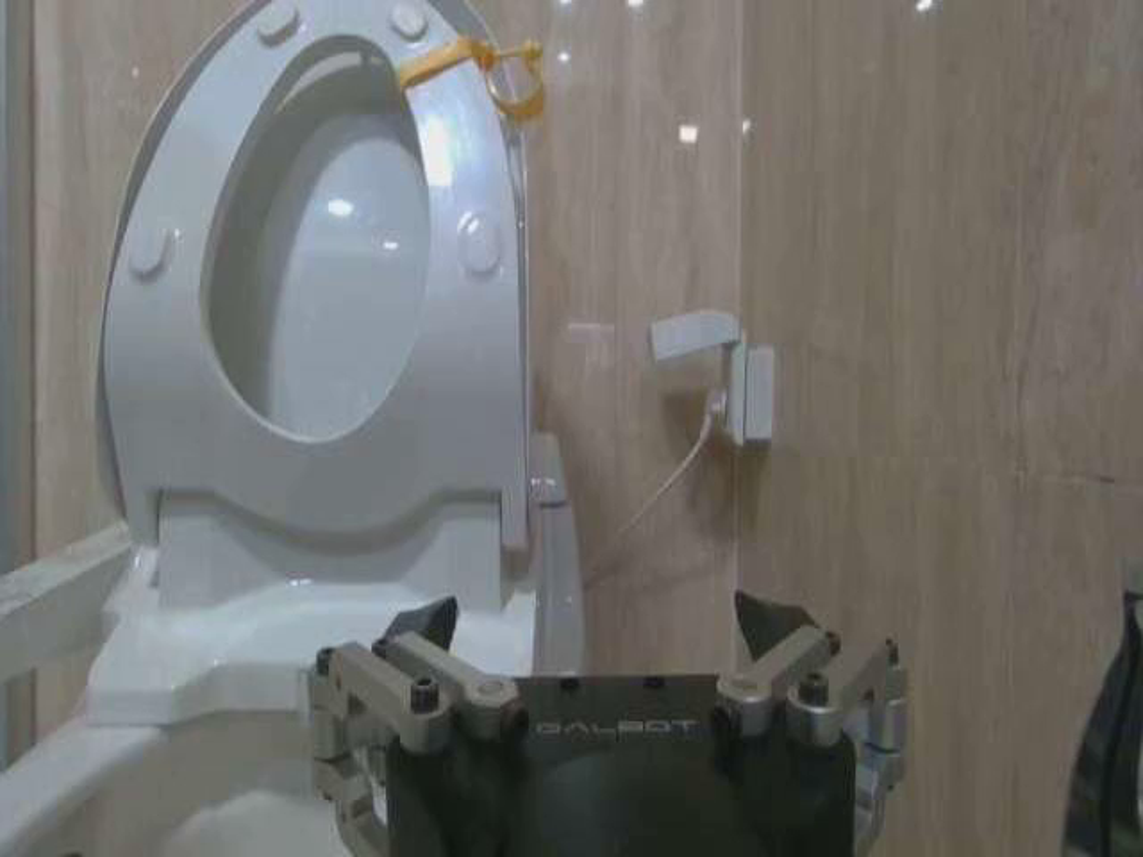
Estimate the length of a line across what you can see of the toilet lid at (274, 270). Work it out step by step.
Physical size: about 36.2 cm
Edges: (113, 269), (523, 274)
Apparent size = sqrt((523 - 113)^2 + (274 - 269)^2) = 410 px
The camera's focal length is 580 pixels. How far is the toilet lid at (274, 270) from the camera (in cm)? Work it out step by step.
Distance from the camera = focal length * physical size / apparent size = 580 * 36.2 / 410 = 51.2 cm
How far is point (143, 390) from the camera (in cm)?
49.2
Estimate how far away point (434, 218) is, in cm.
49.9
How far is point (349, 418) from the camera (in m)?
0.55
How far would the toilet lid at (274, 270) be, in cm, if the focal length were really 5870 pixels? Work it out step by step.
Distance from the camera = focal length * physical size / apparent size = 5870 * 36.2 / 410 = 518.3 cm
